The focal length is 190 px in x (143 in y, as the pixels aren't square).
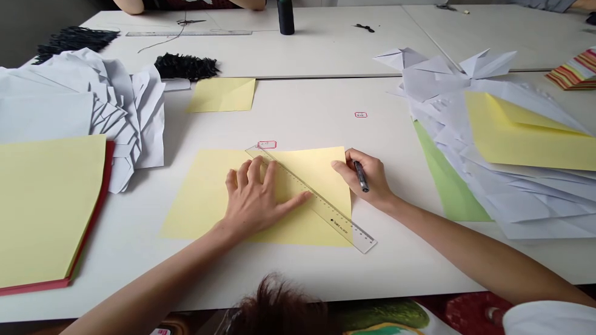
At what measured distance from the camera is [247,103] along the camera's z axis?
0.453m

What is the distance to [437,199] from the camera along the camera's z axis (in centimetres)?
32.3

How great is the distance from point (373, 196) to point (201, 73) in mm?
559

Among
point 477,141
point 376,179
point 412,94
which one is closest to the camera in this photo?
point 376,179

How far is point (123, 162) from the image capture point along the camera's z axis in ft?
1.213

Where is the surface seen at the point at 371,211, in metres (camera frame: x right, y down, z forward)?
(0.121, 0.096, 0.314)

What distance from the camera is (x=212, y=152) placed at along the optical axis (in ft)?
1.279

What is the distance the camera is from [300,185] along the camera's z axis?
0.345m

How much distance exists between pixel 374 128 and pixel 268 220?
32.7cm

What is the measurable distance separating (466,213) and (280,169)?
1.098 ft

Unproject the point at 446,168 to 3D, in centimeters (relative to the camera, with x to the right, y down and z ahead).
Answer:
(28.6, 0.3, 35.2)

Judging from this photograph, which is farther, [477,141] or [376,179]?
[477,141]

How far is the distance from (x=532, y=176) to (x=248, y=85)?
631 mm

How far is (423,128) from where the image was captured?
0.397 m

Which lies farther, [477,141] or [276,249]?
[477,141]

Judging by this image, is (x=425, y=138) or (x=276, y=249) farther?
(x=425, y=138)

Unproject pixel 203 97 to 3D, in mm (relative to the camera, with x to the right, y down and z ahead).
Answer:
(-227, -225, 466)

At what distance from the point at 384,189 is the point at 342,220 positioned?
95mm

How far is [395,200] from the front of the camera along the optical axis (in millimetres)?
275

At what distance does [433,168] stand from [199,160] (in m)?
0.452

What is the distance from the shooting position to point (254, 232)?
0.282 metres

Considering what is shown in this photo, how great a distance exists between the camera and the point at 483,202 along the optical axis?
0.305 metres

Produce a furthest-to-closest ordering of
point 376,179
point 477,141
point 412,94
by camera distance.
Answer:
point 412,94, point 477,141, point 376,179
